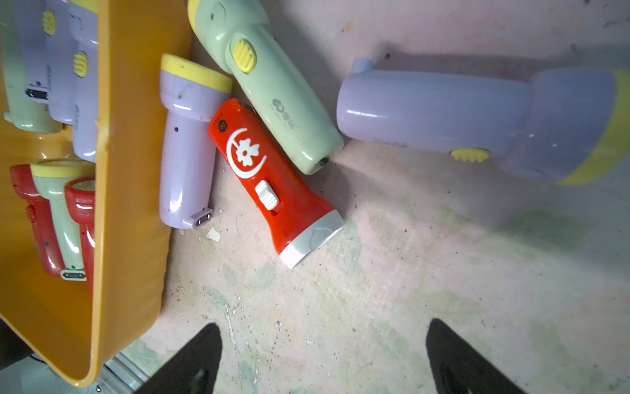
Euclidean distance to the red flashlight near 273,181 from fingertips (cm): 8.6
